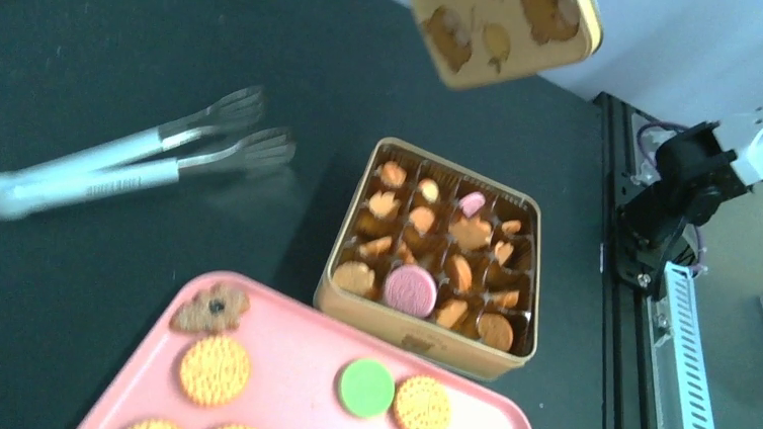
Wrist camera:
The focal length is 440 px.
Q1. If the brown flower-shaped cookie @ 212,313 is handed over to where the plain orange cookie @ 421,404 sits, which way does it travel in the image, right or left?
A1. right

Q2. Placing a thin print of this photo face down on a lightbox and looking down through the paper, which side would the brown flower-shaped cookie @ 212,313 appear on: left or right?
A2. right

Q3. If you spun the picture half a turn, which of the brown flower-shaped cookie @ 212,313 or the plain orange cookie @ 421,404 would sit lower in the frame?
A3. the brown flower-shaped cookie

